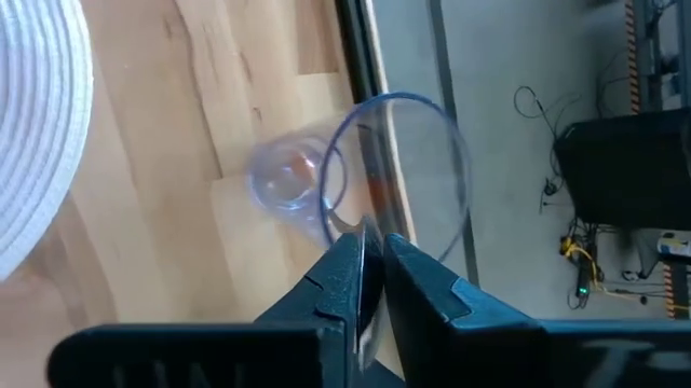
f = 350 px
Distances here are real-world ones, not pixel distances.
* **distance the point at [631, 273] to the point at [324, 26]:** 324.9 centimeters
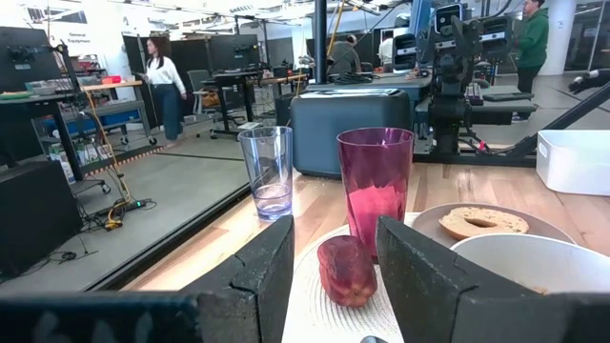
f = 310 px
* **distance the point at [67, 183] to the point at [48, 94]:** 88.5 centimeters
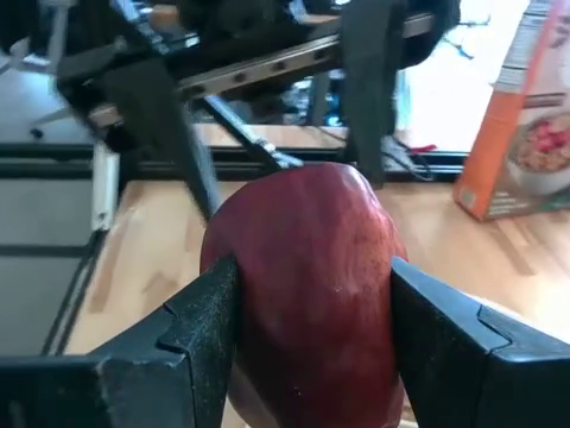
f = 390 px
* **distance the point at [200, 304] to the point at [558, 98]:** 57.2 centimeters
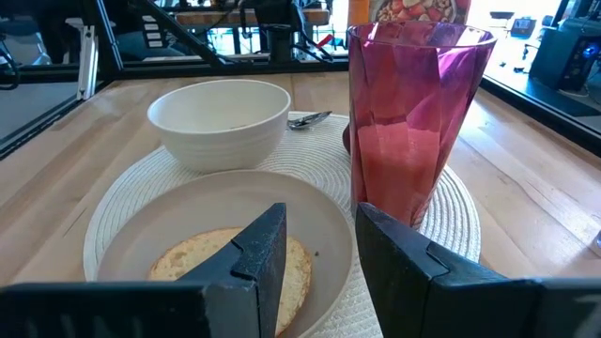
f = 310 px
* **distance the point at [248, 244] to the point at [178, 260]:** 16.8 centimeters
